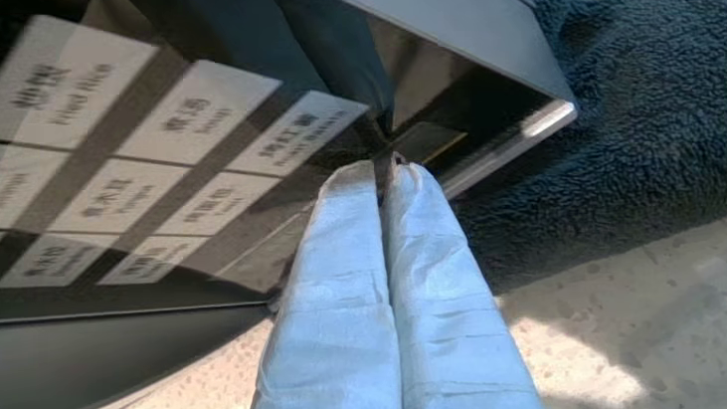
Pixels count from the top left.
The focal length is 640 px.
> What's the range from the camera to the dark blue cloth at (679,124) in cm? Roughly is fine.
14
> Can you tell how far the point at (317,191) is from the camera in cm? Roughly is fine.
13
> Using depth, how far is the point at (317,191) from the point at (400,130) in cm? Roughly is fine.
2
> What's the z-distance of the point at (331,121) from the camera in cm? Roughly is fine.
11
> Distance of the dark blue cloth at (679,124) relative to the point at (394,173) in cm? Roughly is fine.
7
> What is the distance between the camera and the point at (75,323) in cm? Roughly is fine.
13
